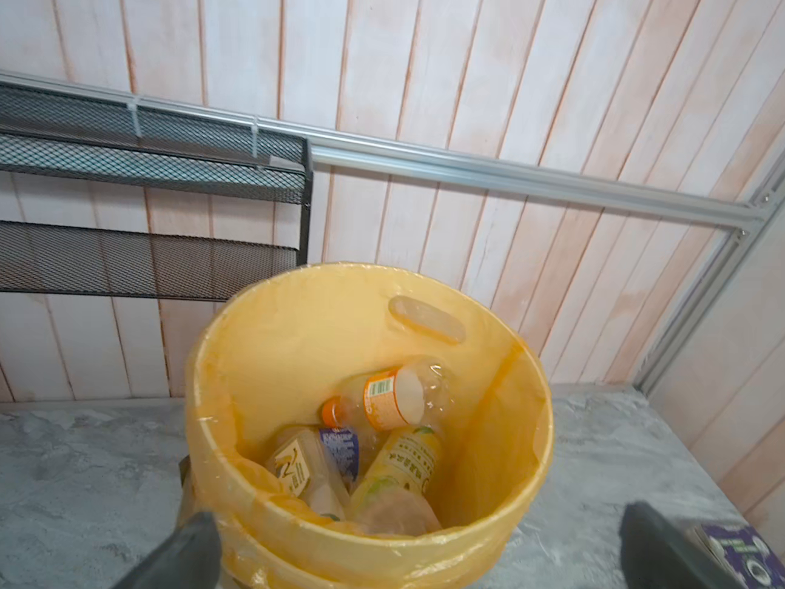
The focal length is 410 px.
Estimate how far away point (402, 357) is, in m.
0.457
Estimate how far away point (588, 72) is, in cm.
52.4
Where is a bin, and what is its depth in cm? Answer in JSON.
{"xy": [304, 330], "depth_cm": 41.1}
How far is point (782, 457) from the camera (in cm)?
66.8
